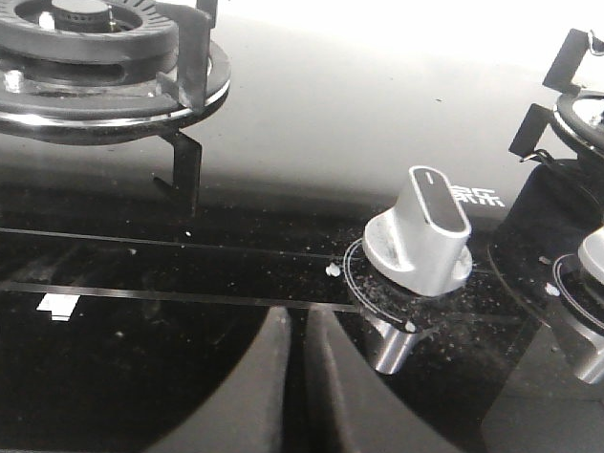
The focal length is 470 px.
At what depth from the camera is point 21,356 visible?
0.140 meters

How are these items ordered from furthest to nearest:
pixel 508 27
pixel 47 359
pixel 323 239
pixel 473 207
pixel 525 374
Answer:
pixel 508 27
pixel 473 207
pixel 323 239
pixel 525 374
pixel 47 359

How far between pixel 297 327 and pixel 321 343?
0.074 meters

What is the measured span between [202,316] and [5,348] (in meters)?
0.057

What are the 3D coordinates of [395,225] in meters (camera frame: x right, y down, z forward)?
(0.037, -0.001, 0.189)

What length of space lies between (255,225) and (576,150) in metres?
0.258

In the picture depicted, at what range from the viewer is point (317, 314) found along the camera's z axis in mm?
108

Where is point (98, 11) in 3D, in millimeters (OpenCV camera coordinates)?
(-124, -131, 284)

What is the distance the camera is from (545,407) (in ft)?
0.525

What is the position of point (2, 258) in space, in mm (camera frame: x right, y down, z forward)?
(-105, 11, 167)

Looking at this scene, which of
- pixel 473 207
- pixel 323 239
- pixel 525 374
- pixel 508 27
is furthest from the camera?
pixel 508 27

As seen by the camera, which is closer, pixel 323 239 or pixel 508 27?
pixel 323 239

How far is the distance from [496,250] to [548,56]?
0.446 m

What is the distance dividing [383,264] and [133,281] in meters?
0.092

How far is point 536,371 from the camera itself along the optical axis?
0.171m

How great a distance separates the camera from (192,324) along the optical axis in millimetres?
160

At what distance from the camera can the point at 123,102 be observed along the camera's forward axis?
25.0 centimetres

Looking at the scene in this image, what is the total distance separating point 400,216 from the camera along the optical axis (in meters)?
0.188

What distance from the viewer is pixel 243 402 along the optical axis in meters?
0.072

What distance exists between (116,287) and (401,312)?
0.343ft

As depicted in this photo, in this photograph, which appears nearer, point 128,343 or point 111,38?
point 128,343

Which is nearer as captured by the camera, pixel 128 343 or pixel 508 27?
pixel 128 343

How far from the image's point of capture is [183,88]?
0.255 m
